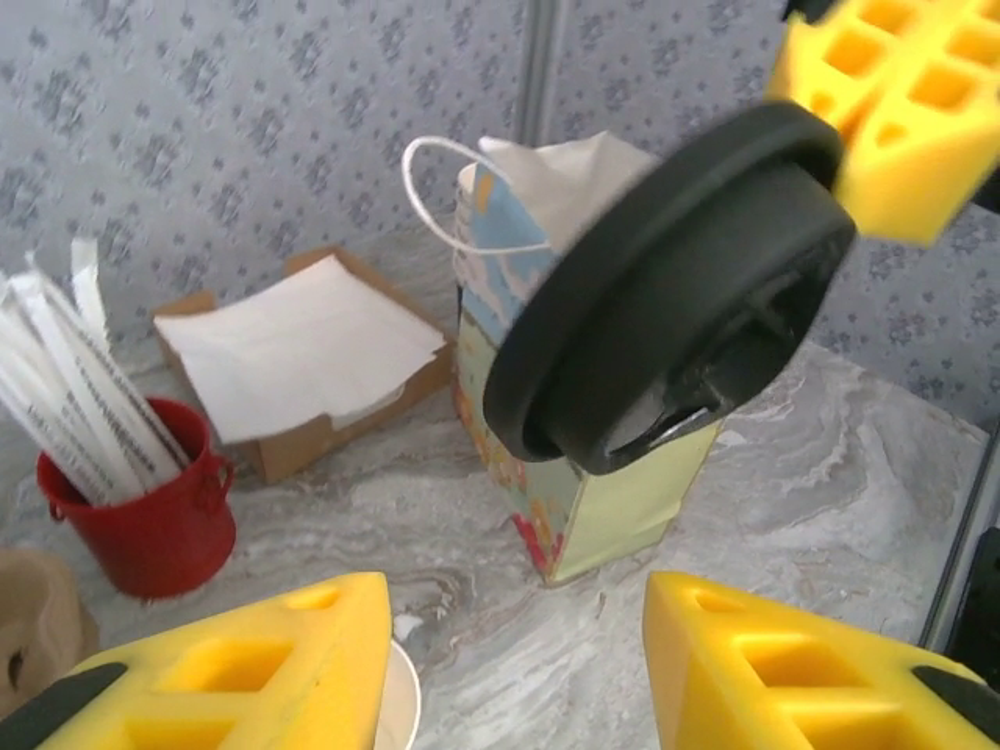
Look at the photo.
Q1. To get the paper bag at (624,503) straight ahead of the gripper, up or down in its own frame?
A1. down

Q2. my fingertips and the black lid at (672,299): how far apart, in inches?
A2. 2.1 in

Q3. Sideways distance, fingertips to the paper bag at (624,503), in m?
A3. 0.076 m right

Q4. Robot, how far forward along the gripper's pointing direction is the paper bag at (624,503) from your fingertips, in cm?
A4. 27.7 cm

